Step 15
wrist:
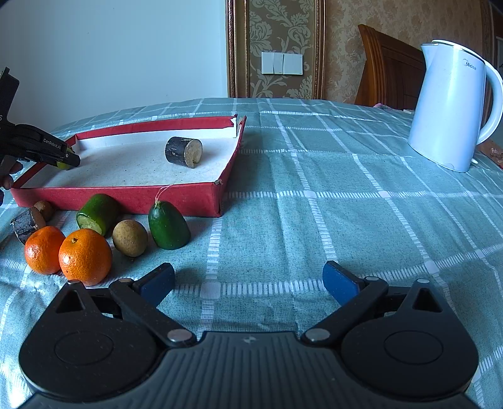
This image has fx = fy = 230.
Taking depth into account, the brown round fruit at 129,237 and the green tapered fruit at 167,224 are 30 mm apart.
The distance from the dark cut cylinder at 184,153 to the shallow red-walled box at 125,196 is 90 mm.
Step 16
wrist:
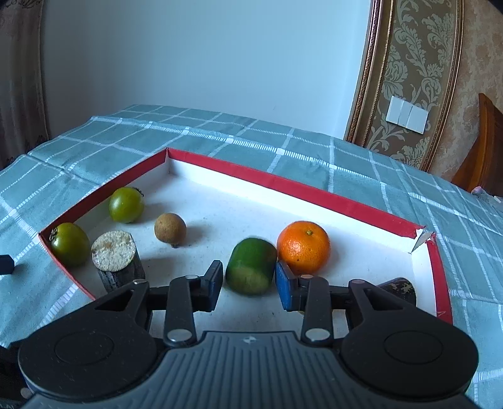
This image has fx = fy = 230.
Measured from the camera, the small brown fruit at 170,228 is 176 mm away.
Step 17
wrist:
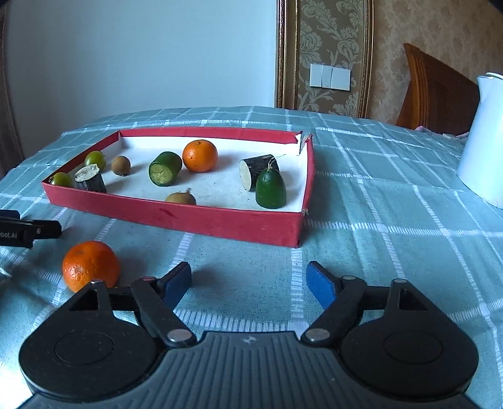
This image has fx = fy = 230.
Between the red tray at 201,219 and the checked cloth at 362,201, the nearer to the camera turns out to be the red tray.
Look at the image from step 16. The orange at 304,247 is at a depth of 166 mm.
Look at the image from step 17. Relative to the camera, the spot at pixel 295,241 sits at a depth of 177 mm.
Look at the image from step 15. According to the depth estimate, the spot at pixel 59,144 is 217 mm from the camera.
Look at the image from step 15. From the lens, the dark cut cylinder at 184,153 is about 251 mm away.
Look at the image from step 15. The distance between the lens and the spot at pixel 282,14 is 644 mm.
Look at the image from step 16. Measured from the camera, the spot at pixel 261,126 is 491 mm away.
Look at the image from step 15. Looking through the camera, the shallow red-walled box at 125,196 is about 187 mm away.
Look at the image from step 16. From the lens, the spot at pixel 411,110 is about 588 mm away.
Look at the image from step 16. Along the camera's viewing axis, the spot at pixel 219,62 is 636 mm out.
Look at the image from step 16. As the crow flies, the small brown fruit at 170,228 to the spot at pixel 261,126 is 381 mm.
